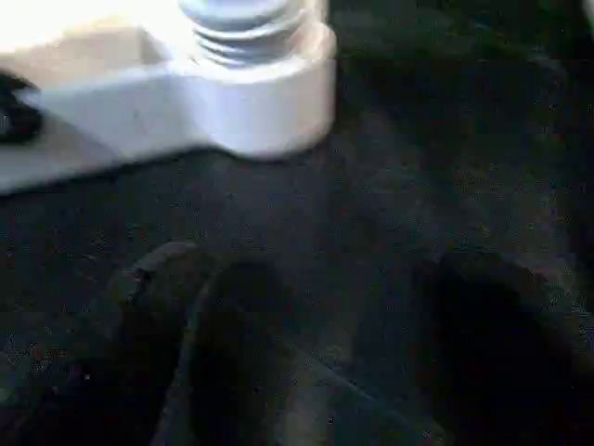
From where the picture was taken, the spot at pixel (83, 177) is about 139 millimeters away.
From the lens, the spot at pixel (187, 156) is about 141 millimeters away.
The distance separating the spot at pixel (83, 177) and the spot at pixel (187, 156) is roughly 41 millimeters.
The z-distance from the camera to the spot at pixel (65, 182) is 138 millimeters.
